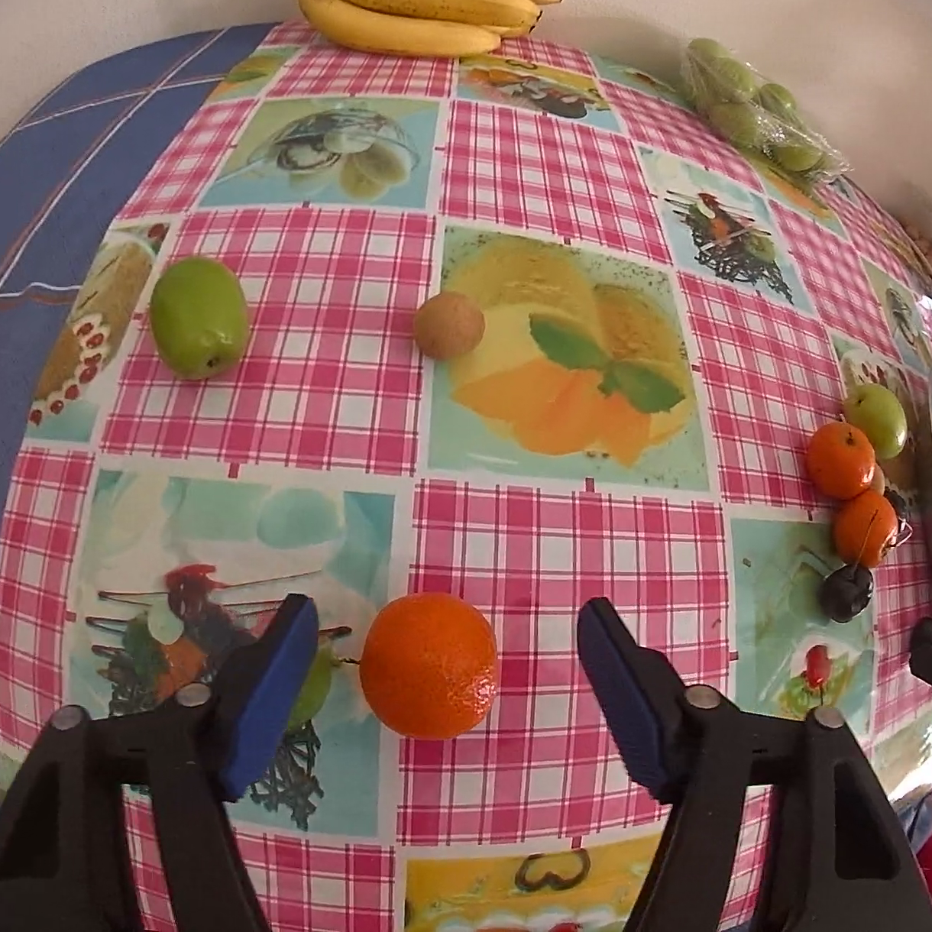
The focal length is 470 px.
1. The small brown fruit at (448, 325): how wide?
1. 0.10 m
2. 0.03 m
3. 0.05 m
2. 0.03 m
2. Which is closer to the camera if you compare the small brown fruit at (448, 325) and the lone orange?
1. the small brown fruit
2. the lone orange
2. the lone orange
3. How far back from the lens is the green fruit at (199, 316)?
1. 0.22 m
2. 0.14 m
2. 0.14 m
